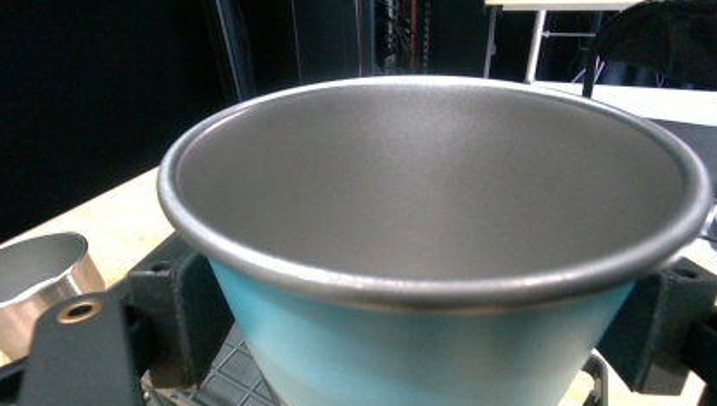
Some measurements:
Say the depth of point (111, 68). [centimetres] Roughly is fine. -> 113 centimeters
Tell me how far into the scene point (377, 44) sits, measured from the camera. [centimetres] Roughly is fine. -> 193 centimeters
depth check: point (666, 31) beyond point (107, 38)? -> No
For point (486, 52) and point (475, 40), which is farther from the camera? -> Point (475, 40)
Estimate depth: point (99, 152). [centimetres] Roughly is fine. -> 116 centimeters
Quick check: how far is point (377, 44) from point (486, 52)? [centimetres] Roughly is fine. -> 70 centimeters
